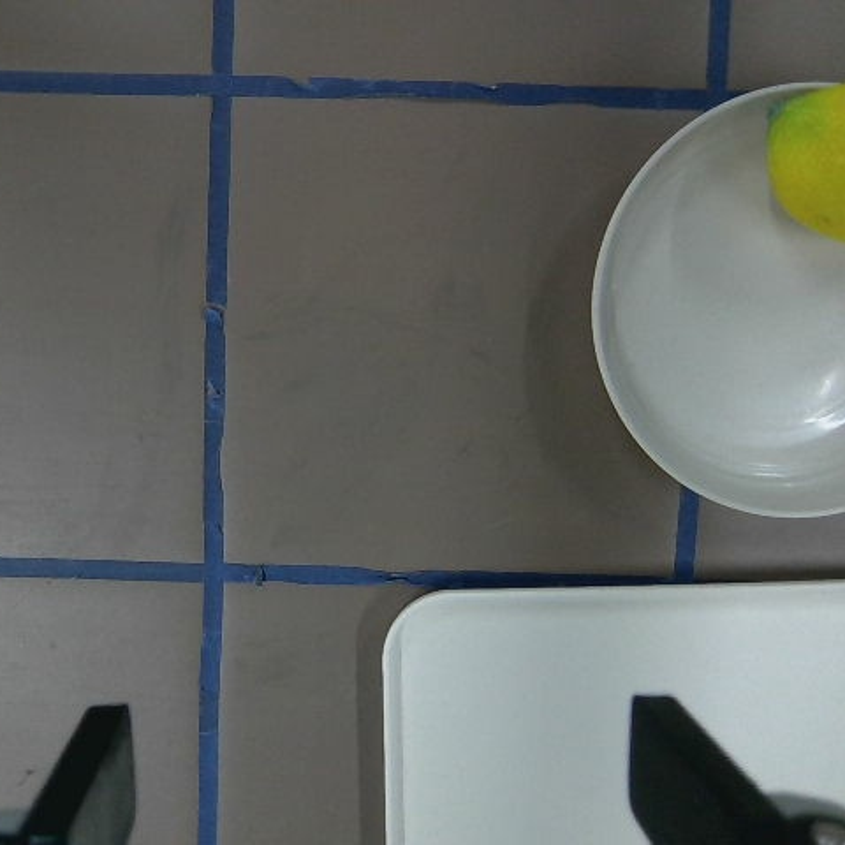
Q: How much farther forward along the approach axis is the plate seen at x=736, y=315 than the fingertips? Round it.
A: Close to 10 in.
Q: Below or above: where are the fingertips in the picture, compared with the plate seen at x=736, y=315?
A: In the picture, the fingertips are below the plate seen at x=736, y=315.
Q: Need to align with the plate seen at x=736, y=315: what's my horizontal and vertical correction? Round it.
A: 8 in right and 3 in up, roughly.
